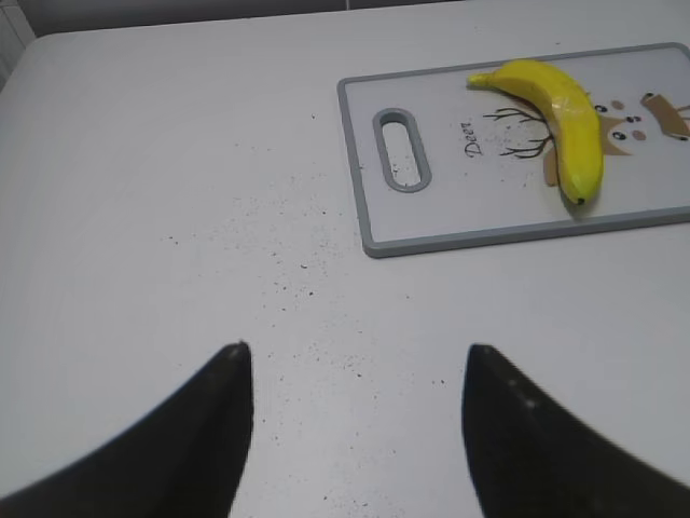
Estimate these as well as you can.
Figure out whether the point at column 650, row 33 or the cutting board at pixel column 372, row 246 is nearer the camera.
A) the point at column 650, row 33
B) the cutting board at pixel column 372, row 246
B) the cutting board at pixel column 372, row 246
Pick the farther one: the point at column 42, row 137 or the point at column 583, row 436.
A) the point at column 42, row 137
B) the point at column 583, row 436
A) the point at column 42, row 137
What is the direct line distance between the cutting board at pixel column 372, row 246 and the point at column 378, row 187?
A) 99 mm
B) 65 mm
C) 43 mm
D) 28 mm
B) 65 mm
Say which is nearer to the lens: the point at column 119, row 124 or the point at column 354, row 319.
A) the point at column 119, row 124
B) the point at column 354, row 319
B) the point at column 354, row 319
